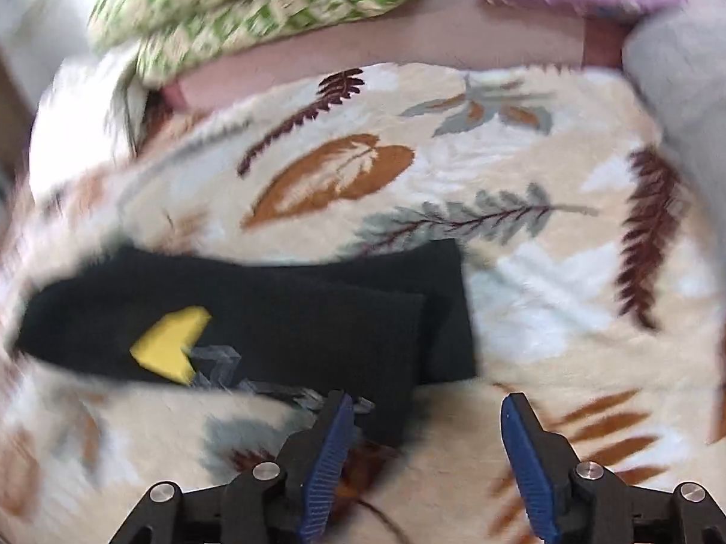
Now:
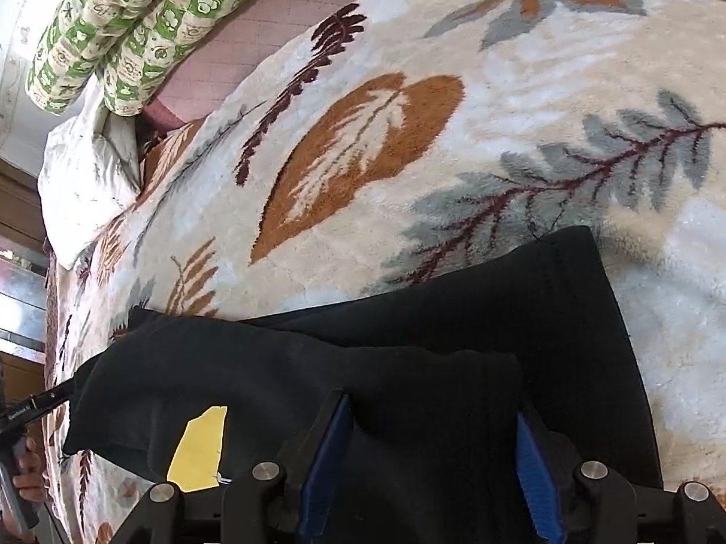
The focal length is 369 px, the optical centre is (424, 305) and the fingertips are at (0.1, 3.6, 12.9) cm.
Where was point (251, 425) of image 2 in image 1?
[227, 323]
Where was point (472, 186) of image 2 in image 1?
[402, 214]
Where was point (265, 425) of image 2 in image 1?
[240, 323]
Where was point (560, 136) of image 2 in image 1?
[460, 199]
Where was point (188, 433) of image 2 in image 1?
[162, 321]
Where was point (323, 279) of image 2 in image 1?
[293, 249]
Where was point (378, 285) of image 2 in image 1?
[330, 257]
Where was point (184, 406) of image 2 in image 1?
[165, 307]
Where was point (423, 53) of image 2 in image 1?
[396, 127]
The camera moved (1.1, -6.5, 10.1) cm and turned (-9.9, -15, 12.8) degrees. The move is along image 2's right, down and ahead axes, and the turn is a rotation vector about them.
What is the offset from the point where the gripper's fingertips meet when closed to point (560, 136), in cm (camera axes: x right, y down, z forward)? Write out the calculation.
In image 1: (460, 199)
Lens distortion: too large to triangulate
Estimated depth ≈ 14.8 cm
Right of the camera ≈ 6.2 cm
Down from the camera ≈ -7.7 cm
Offset = (right, down, depth) - fingertips = (6.2, -7.7, 14.8) - (0.1, 3.6, 12.9) = (6.1, -11.3, 1.9) cm
Would the fingertips close on that exact spot? no
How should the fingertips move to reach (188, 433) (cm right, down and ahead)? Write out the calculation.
In image 1: (162, 321)
Lens distortion: too large to triangulate
Estimated depth ≈ 16.7 cm
Right of the camera ≈ -13.3 cm
Down from the camera ≈ 7.2 cm
Offset = (right, down, depth) - fingertips = (-13.3, 7.2, 16.7) - (0.1, 3.6, 12.9) = (-13.4, 3.6, 3.8) cm
Would the fingertips close on that exact spot? no
